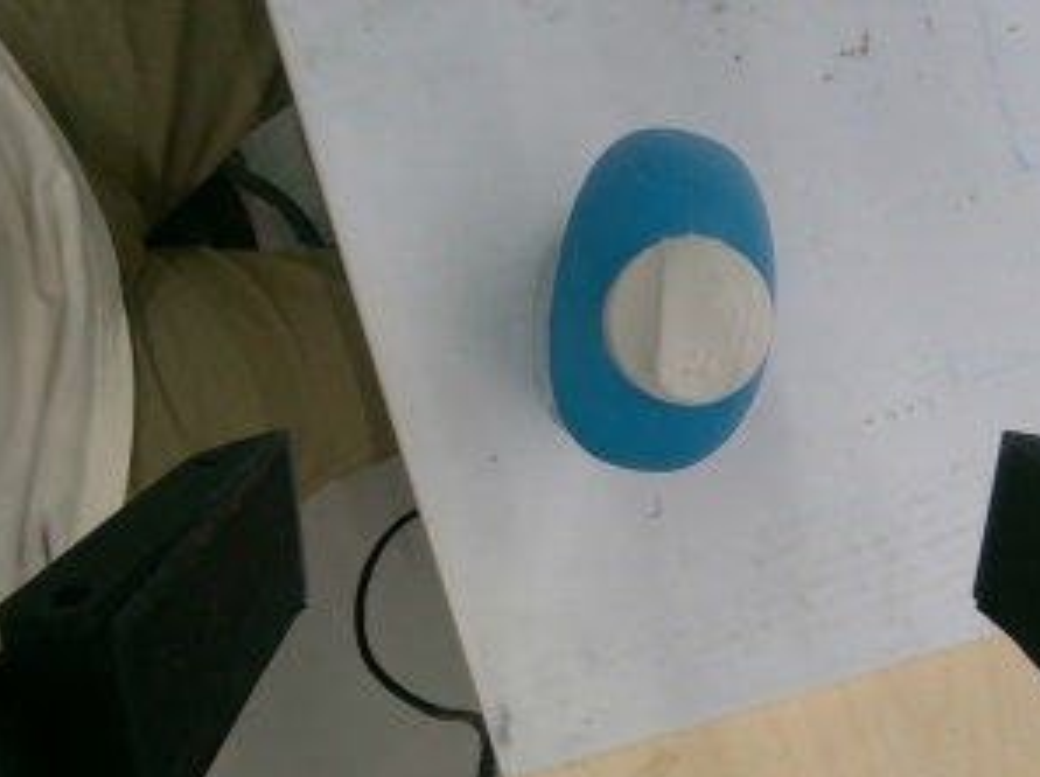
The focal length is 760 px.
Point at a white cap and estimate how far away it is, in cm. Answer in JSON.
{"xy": [688, 309], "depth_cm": 14.1}
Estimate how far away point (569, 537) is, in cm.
34.4
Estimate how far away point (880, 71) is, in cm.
33.6
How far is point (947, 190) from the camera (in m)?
0.342
